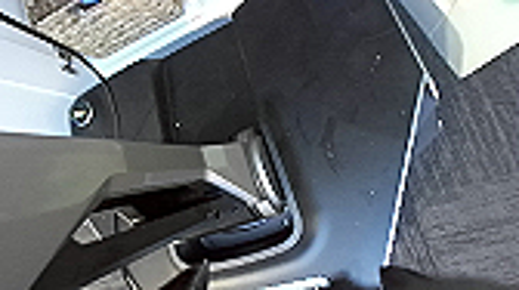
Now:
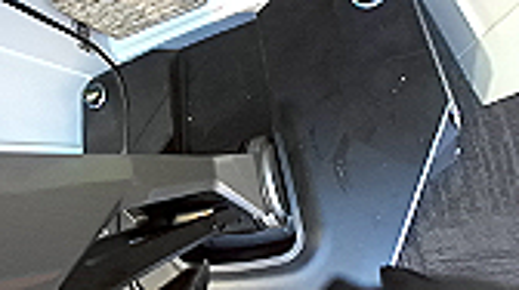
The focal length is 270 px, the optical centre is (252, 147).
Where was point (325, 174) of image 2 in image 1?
[316, 158]
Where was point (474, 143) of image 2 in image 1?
[457, 118]
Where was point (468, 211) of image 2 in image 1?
[461, 184]
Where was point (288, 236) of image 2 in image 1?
[286, 224]
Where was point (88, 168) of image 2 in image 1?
[71, 149]
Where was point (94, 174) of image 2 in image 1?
[78, 155]
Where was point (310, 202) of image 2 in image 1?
[304, 188]
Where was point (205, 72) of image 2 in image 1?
[188, 77]
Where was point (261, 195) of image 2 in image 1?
[254, 184]
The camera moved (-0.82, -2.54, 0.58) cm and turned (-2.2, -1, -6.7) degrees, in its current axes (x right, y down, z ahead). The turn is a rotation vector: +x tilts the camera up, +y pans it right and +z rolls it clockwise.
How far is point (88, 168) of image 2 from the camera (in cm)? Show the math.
Same point in image 1: (71, 149)
Lens distortion: small
Without the rotation = (71, 149) rotated by (2.2, 1, 6.7) degrees = (79, 118)
Shift in y = 118 - 168 = -50 px
Pixels from centre = 118 - 147 = -29 px
Depth = (focal length * move down - pixels from centre * move ahead) / shift = (270 * (-2.54) - (-29) * 0.58) / (-50) = (-685.8 - (-16.82)) / (-50) = -668.98 / (-50) = 13.4 cm
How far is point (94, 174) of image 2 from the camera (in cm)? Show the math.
Same point in image 1: (78, 155)
Lens distortion: small
Without the rotation = (78, 155) rotated by (2.2, 1, 6.7) degrees = (85, 125)
Shift in y = 125 - 174 = -49 px
Pixels from centre = 125 - 147 = -22 px
Depth = (focal length * move down - pixels from centre * move ahead) / shift = (270 * (-2.54) - (-22) * 0.58) / (-49) = (-685.8 - (-12.76)) / (-49) = -673.04 / (-49) = 13.7 cm
